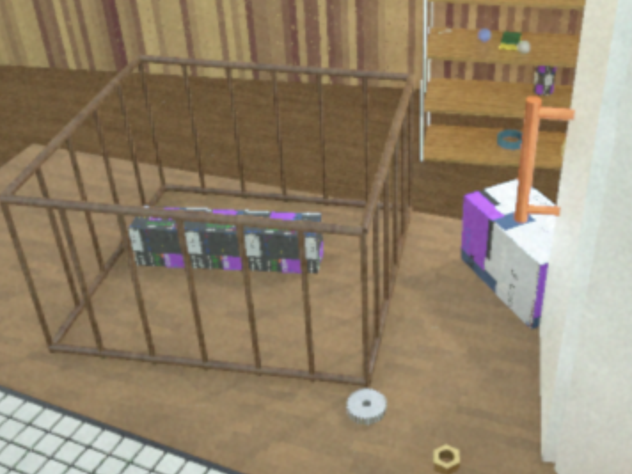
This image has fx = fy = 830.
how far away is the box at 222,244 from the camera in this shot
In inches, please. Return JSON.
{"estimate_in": 32.3}
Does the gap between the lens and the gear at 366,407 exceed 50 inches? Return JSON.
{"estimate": false}
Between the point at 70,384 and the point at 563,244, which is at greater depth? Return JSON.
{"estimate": "point at 70,384"}
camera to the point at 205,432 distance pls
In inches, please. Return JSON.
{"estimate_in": 26.4}
